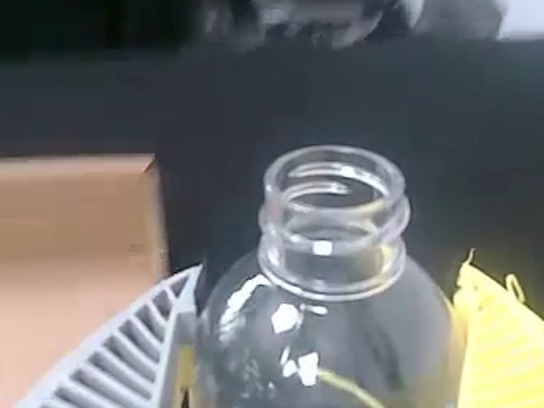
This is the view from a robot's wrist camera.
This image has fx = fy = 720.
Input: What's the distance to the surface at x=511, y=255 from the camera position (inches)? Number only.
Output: 14.6
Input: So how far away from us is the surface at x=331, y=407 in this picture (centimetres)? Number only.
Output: 10.8
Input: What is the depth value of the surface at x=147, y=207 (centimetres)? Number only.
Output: 30.9
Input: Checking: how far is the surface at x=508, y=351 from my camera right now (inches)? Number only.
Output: 4.2
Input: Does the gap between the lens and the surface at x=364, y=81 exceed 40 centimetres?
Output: Yes.
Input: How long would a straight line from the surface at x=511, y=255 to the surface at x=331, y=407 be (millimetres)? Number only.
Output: 288
